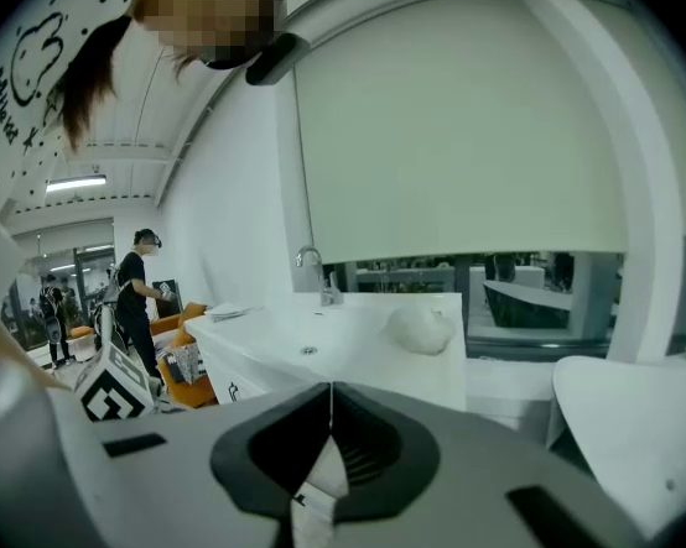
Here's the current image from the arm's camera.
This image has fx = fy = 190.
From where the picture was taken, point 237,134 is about 1091 mm away.
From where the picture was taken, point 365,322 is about 604 mm away.
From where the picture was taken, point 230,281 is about 1337 mm away.
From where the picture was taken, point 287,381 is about 301 mm away.
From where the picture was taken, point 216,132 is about 1261 mm away.
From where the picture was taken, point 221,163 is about 1236 mm away.
